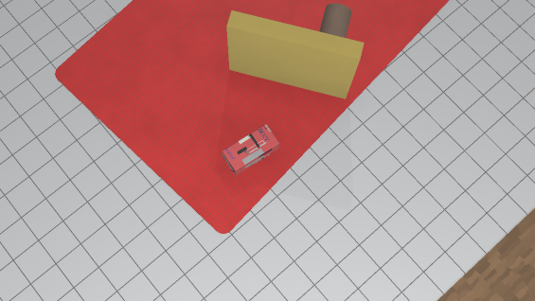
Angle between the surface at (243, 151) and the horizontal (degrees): 0
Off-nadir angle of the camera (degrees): 16
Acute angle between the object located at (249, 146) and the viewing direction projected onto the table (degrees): 52
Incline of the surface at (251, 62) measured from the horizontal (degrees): 90
